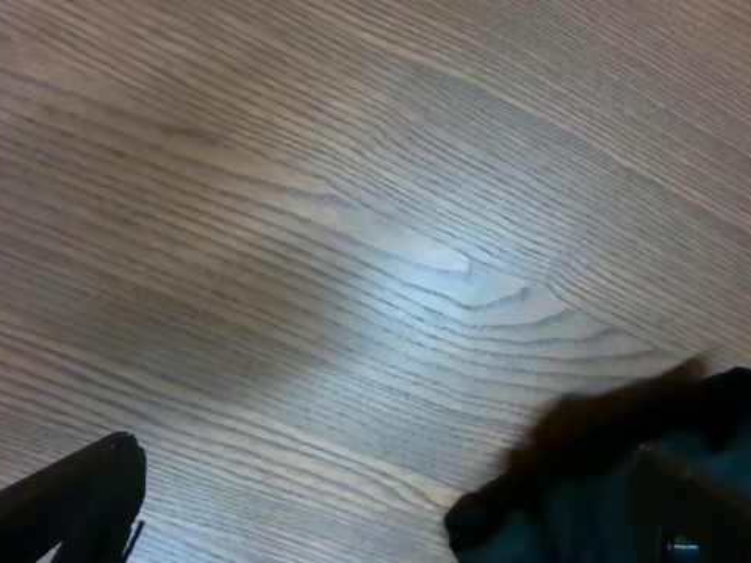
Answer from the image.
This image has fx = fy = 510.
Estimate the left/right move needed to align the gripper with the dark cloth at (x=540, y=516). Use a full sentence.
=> The side offset from the fingertips to the dark cloth works out to 8.6 centimetres to the right.
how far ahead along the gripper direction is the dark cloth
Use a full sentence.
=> The approach-axis offset between the TCP and the dark cloth is 12.8 centimetres.
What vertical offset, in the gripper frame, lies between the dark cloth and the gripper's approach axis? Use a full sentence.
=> In tool coordinates, the vertical delta from the gripper's pointing axis to the dark cloth is 17.3 centimetres down.
